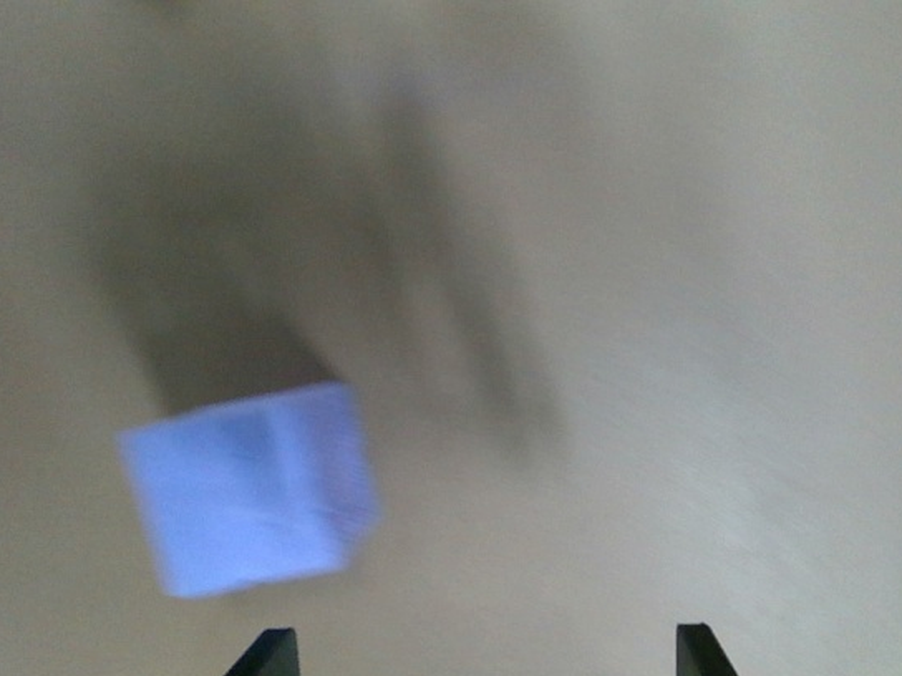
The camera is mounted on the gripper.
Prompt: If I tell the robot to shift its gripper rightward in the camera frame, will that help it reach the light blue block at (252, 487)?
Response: no

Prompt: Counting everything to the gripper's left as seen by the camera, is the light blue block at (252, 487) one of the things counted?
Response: yes

